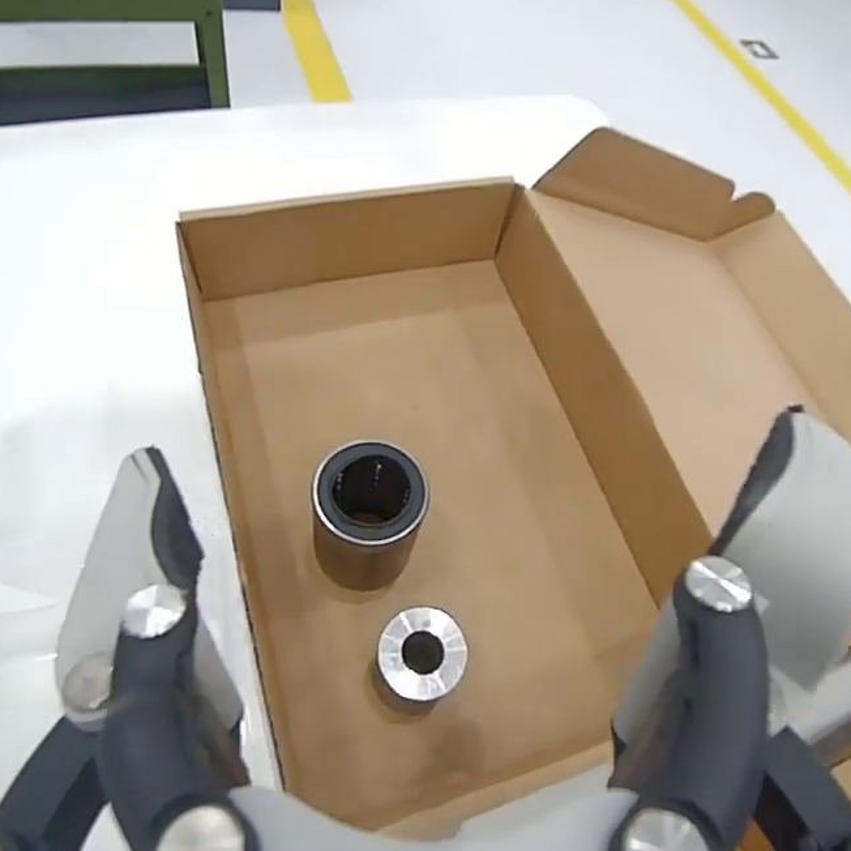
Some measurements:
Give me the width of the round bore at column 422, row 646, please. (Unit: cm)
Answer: For the round bore at column 422, row 646, the width is 3.8 cm.
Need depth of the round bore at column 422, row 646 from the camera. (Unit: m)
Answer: Along the camera's viewing axis, the round bore at column 422, row 646 is 0.267 m out.
